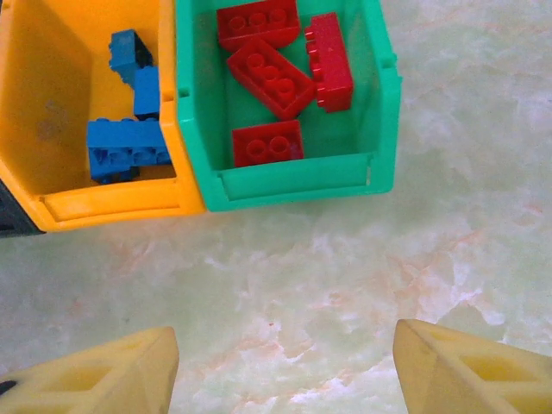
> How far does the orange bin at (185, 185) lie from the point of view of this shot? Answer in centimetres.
approximately 21.0 cm
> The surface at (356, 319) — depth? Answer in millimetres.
approximately 223 mm
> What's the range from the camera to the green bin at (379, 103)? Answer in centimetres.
approximately 18.3 cm
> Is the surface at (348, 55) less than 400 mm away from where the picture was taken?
yes
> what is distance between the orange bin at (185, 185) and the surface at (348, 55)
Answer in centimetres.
approximately 14.5 cm
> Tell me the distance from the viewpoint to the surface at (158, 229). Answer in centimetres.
approximately 25.6 cm
